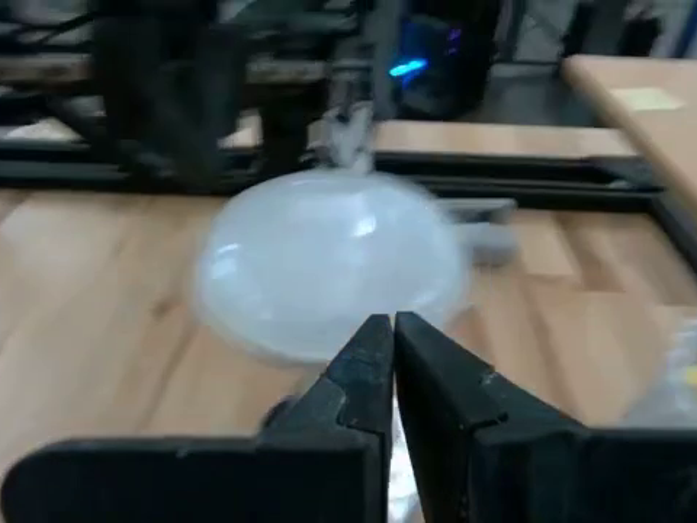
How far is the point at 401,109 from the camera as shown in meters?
2.118

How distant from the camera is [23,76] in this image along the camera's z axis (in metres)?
0.201

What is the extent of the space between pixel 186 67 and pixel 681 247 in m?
0.420

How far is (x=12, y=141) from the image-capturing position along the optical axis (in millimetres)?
492

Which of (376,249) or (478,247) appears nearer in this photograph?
(376,249)

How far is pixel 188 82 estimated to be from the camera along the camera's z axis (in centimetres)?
19.9

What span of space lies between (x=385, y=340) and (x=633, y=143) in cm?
65.0

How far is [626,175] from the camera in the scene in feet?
1.530

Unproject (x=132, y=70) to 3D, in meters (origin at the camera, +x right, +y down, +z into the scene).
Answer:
(-0.089, -0.079, 0.194)

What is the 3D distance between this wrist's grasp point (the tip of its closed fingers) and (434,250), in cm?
5.0

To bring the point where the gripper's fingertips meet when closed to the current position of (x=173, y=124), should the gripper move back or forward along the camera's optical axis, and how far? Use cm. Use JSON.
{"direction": "forward", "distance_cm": 8.0}

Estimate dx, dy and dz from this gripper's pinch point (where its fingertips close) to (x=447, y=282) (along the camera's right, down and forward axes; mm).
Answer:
(19, -12, 33)

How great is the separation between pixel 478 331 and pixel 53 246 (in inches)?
14.15

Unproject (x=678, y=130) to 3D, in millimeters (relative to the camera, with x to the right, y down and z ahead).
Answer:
(429, -171, 604)

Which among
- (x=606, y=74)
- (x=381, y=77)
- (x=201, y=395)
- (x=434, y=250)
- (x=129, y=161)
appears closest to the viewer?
(x=434, y=250)

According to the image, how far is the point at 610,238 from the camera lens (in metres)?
0.428

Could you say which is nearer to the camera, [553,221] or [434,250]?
[434,250]

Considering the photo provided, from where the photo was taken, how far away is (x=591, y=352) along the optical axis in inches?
13.11

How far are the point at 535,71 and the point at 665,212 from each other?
2.418 metres

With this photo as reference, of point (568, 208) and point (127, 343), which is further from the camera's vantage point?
point (568, 208)

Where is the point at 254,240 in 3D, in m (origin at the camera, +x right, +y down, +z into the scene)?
(-0.030, -0.007, 0.152)

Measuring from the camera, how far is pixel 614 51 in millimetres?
1569

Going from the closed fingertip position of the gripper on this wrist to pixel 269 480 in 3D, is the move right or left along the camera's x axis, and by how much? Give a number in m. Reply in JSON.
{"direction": "left", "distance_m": 0.017}

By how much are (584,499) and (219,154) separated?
7.18 inches

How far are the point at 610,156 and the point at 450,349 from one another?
502 mm

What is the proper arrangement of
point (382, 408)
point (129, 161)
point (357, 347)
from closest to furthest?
point (382, 408) < point (357, 347) < point (129, 161)

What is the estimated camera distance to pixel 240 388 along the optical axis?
1.002 feet
